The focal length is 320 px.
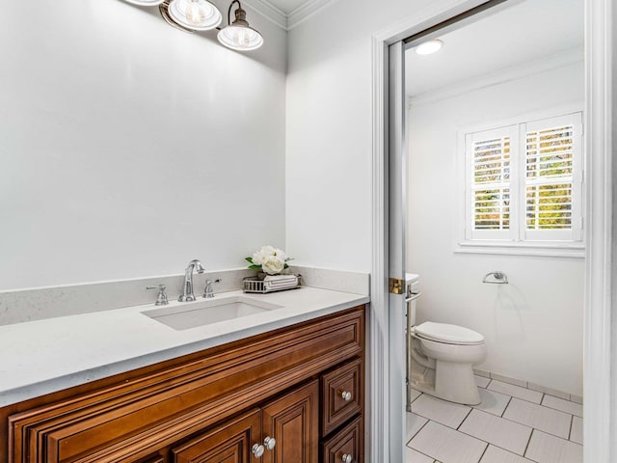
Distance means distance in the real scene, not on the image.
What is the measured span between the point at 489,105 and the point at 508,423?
224 cm

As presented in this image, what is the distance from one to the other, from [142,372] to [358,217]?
107 cm

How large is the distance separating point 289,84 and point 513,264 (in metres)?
2.05

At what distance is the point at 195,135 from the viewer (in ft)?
4.76

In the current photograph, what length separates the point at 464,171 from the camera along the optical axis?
2613 millimetres

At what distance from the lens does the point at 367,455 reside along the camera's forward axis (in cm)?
144

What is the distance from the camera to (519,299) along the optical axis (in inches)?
91.7

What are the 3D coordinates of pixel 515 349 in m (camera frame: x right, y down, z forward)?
(1.53, 0.88, 2.34)

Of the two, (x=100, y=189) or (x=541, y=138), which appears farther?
(x=541, y=138)

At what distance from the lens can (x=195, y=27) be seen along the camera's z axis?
1.35 metres

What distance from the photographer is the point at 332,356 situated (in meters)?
1.24

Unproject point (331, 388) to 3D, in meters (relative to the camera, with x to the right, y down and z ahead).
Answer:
(0.09, 0.61, 1.24)

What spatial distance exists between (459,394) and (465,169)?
1.71 m

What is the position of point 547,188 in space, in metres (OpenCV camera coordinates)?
(1.69, -0.30, 2.23)

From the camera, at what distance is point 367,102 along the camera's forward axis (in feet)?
4.85

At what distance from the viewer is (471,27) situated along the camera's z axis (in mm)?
1888

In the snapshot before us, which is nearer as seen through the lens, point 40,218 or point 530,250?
point 40,218

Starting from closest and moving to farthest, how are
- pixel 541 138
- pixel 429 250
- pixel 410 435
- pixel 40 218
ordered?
pixel 40 218
pixel 410 435
pixel 541 138
pixel 429 250

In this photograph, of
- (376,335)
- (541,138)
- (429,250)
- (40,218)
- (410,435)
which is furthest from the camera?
(429,250)

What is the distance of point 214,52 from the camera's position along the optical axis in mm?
1536

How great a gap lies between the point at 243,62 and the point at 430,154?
6.00 feet

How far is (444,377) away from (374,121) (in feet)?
5.94

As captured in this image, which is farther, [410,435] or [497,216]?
[497,216]
